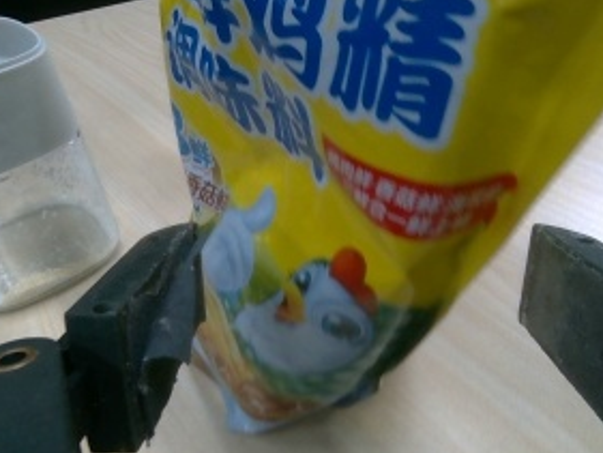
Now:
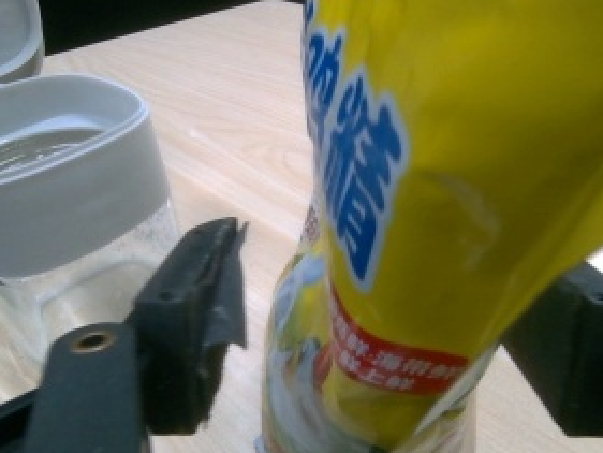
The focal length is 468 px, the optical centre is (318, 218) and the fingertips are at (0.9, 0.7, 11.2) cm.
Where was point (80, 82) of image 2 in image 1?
[1, 25]
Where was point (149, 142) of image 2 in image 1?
[45, 80]
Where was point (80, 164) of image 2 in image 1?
out of view
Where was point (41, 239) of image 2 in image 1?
out of view
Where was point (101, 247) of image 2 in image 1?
out of view
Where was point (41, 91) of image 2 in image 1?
out of view
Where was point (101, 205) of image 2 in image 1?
out of view
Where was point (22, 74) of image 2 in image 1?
out of view
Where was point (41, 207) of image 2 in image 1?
out of view
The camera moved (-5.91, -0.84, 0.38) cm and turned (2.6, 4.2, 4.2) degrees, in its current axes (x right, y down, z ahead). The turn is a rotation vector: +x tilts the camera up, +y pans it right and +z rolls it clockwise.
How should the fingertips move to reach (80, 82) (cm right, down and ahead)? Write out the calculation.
In image 1: (1, 25)
Lens distortion: small
With the camera's turn undone = (1, 25) rotated by (-2.6, -4.2, -4.2) degrees = (-59, 65)
Disparity in x = -59 - 80 = -139 px
Pixels from centre = -59 - 318 = -377 px
Depth = (focal length · move right - pixels from centre · move ahead) / disparity = (468 · (-5.91) - (-377) · 0.38) / (-139) = (-2765.88 - (-143.26)) / (-139) = -2622.62 / (-139) = 18.9 cm
Right of the camera = (x - centre x) · depth / focal length = (80 - 318) · 18.9 / 468 = -9.6 cm
Down from the camera = (y - centre y) · depth / focal length = (82 - 218) · 18.9 / 468 = -5.5 cm
Offset = (right, down, depth) - fingertips = (-9.6, -5.5, 18.9) - (0.9, 0.7, 11.2) = (-10.5, -6.2, 7.7) cm
Would closing now pinch that exact spot? no
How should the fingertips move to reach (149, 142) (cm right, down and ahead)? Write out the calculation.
In image 1: (45, 80)
Lens distortion: small
With the camera's turn undone = (45, 80) rotated by (-2.6, -4.2, -4.2) degrees = (-9, 119)
Disparity in x = -9 - 149 = -158 px
Pixels from centre = -9 - 318 = -327 px
Depth = (focal length · move right - pixels from centre · move ahead) / disparity = (468 · (-5.91) - (-327) · 0.38) / (-158) = (-2765.88 - (-124.26)) / (-158) = -2641.62 / (-158) = 16.7 cm
Right of the camera = (x - centre x) · depth / focal length = (149 - 318) · 16.7 / 468 = -6.0 cm
Down from the camera = (y - centre y) · depth / focal length = (142 - 218) · 16.7 / 468 = -2.7 cm
Offset = (right, down, depth) - fingertips = (-6.0, -2.7, 16.7) - (0.9, 0.7, 11.2) = (-6.9, -3.4, 5.5) cm
Would closing now pinch that exact spot? no
